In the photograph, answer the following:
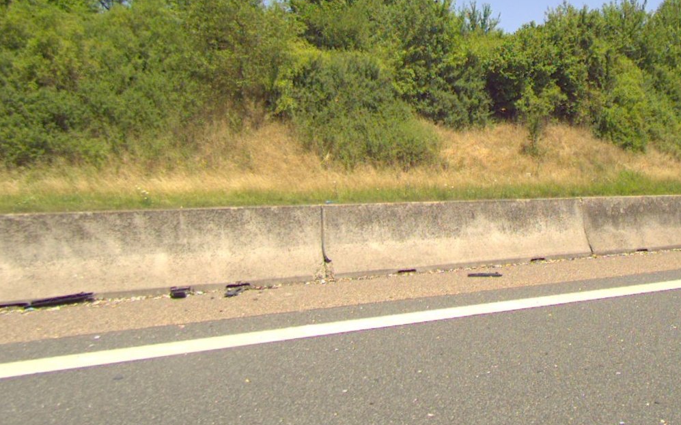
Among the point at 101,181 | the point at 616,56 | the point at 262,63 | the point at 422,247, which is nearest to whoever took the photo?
the point at 422,247

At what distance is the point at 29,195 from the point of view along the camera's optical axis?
2227 centimetres

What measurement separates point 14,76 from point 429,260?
2338 centimetres

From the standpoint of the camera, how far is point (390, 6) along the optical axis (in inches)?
1451

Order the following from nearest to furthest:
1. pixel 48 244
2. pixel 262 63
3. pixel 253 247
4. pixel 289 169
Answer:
1. pixel 48 244
2. pixel 253 247
3. pixel 289 169
4. pixel 262 63

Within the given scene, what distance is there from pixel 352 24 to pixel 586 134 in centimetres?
1605

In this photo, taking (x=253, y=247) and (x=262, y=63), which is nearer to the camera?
(x=253, y=247)

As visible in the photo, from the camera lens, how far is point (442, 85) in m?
37.4

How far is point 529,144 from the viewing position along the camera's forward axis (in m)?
36.7

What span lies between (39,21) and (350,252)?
81.0 ft

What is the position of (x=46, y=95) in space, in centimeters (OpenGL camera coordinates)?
(-1100, 430, -2658)

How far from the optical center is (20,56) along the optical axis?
27.0 m

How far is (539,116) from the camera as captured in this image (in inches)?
1557

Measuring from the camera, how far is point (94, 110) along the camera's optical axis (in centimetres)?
2807

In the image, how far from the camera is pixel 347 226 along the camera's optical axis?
25.8 ft

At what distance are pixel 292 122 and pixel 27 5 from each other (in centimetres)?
1170

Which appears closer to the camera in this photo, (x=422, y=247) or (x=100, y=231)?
(x=100, y=231)

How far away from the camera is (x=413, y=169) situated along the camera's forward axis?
31.6m

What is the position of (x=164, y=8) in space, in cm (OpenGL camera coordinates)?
(-817, 920, -3192)

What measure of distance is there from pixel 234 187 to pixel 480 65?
18.9 metres

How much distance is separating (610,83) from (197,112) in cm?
2823

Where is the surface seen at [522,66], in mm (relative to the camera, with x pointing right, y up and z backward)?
(10769, 8281, -38313)

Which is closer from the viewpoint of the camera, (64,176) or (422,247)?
(422,247)
